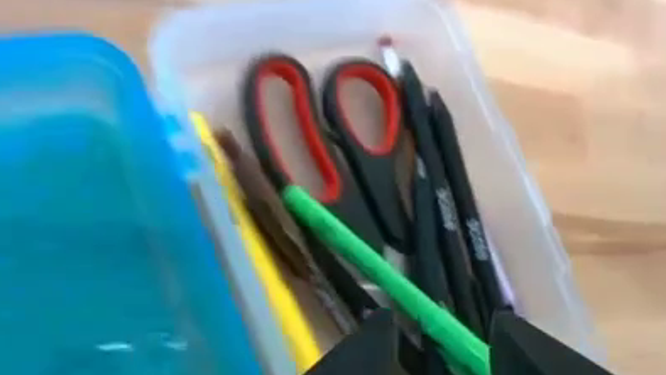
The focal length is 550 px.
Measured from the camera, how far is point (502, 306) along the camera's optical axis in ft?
0.771

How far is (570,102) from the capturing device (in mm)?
312

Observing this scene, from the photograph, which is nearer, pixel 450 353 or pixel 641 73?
pixel 450 353

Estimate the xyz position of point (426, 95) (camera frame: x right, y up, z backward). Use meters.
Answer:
(0.044, 0.043, -0.257)

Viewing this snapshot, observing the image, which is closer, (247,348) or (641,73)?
(247,348)

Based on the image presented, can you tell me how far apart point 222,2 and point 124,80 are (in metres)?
0.076

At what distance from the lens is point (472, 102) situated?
0.810 feet

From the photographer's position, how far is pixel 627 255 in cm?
29.2

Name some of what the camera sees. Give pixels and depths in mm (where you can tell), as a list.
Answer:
- yellow pencil [274, 291]
- green pen [376, 259]: 209 mm

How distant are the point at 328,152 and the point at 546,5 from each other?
190 mm

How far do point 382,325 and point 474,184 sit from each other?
17.0 centimetres

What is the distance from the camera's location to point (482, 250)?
23.8cm

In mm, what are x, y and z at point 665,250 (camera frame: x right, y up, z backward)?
(198, -37, -303)

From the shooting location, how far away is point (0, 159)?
200 mm

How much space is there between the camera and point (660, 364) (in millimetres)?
276

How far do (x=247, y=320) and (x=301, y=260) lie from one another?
3.6 cm

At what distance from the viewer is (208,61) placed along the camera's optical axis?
0.230 m
